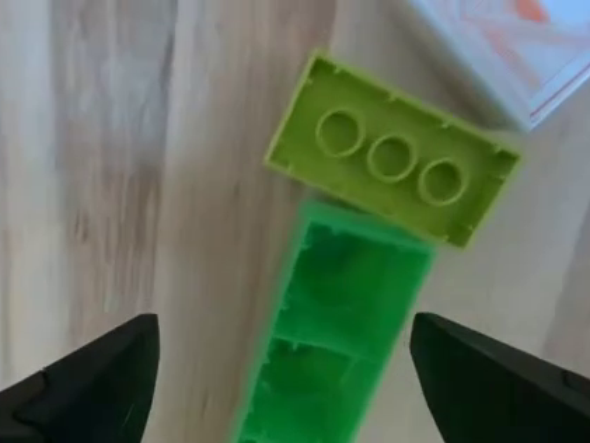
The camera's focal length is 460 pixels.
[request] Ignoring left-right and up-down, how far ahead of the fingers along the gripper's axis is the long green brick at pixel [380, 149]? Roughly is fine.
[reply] I'd say 3 cm.
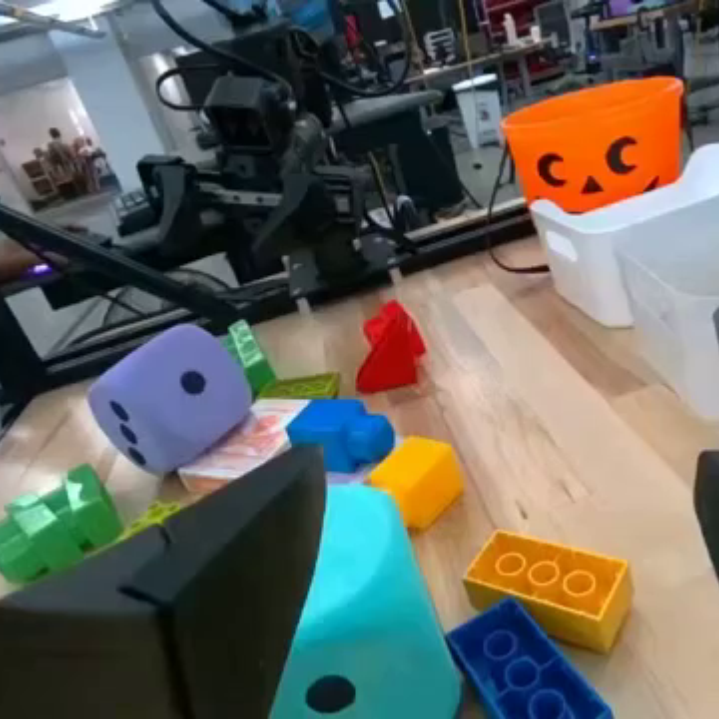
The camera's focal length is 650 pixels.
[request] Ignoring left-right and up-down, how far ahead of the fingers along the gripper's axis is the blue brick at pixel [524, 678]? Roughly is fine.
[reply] I'd say 8 cm.
